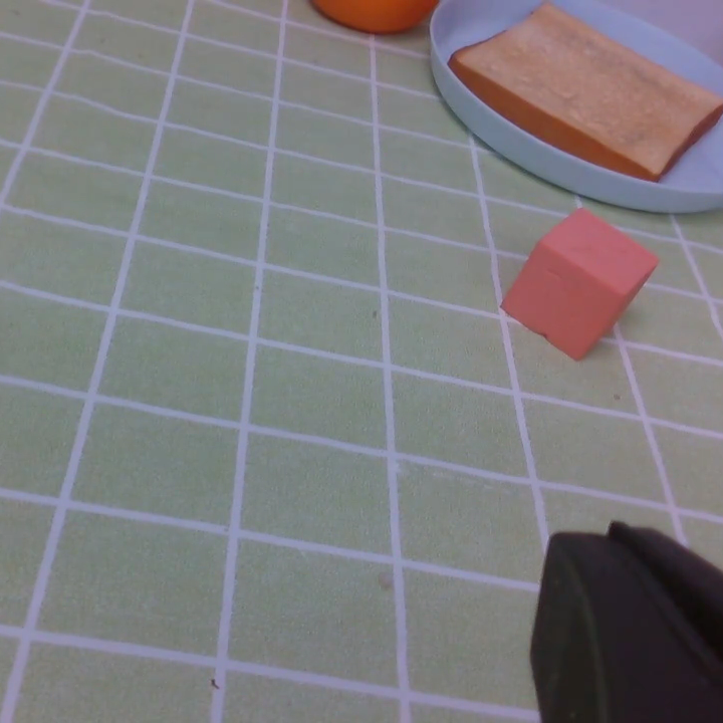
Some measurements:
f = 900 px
Width of the coral cube @ (578, 280) please.
Options: 0.024 metres | 0.038 metres
0.038 metres

Give me the depth of the coral cube @ (578, 280).
Options: 0.320 metres | 0.173 metres
0.320 metres

